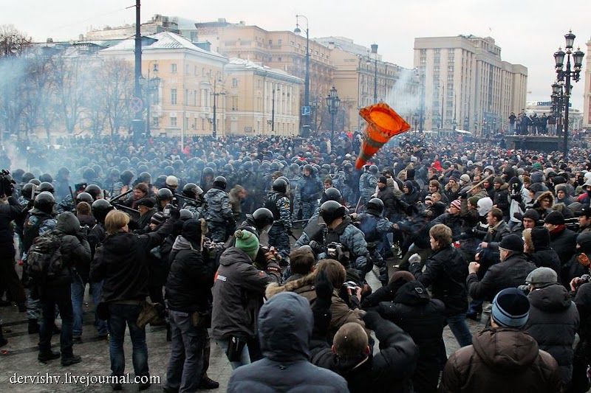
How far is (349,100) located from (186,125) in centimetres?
2986

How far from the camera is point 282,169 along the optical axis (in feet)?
53.4

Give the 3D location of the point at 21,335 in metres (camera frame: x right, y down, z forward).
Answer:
(-3.18, 1.61, 7.59)

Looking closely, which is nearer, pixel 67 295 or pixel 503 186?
pixel 67 295

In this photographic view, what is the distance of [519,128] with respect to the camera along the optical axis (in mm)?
45125

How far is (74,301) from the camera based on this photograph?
7371 millimetres

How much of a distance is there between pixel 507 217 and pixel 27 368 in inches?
339

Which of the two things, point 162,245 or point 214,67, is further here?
point 214,67

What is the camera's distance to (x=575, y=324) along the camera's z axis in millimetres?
4629

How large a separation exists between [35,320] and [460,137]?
56.5 metres

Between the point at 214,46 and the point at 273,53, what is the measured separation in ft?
37.4

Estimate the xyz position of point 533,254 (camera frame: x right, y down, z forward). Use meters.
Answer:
(2.32, 0.57, 6.38)

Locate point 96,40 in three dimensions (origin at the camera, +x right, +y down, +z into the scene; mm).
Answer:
(-16758, -13120, 55062)

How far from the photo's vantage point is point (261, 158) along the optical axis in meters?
20.5

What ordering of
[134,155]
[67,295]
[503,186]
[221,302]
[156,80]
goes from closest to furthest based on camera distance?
[221,302]
[67,295]
[503,186]
[134,155]
[156,80]

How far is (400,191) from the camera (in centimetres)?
1235

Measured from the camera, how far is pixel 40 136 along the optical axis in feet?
151

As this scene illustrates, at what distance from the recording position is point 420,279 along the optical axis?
5875 mm

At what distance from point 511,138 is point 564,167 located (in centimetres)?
2485

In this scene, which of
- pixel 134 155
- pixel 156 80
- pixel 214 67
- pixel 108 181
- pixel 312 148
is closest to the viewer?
pixel 108 181

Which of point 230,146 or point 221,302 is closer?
point 221,302

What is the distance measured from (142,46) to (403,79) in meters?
29.8

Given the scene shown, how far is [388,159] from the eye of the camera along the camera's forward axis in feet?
76.5
